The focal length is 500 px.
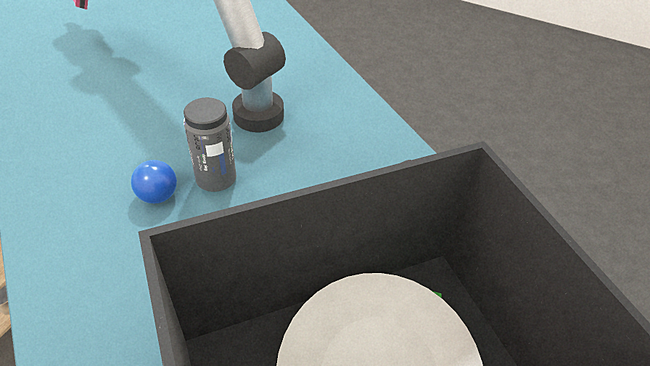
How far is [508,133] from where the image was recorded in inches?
95.41

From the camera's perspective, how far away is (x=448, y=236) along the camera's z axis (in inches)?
27.99

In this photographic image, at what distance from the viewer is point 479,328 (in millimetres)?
667

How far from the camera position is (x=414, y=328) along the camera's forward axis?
0.616 metres

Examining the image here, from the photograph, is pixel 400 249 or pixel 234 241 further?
pixel 400 249

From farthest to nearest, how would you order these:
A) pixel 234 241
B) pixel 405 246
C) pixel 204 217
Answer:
pixel 405 246
pixel 234 241
pixel 204 217

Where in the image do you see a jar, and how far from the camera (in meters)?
(210, 144), 0.739 meters

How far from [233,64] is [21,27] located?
2.087 feet

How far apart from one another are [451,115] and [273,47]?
1801 mm

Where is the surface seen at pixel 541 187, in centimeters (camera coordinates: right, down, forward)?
(94.1, 2.1, 217.7)

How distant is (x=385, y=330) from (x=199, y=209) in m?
0.355

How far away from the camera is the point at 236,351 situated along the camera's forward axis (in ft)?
2.070

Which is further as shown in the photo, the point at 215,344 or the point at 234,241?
the point at 215,344

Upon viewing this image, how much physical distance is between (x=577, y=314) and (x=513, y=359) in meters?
0.159

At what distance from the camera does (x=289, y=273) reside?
0.620m

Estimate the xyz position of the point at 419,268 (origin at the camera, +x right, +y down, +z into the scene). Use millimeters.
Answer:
(138, 124, 729)

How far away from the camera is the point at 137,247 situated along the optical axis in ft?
2.421

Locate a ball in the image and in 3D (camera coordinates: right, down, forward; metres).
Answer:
(154, 181), at (-0.256, -0.002, 0.751)

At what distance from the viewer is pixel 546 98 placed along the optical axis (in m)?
2.635
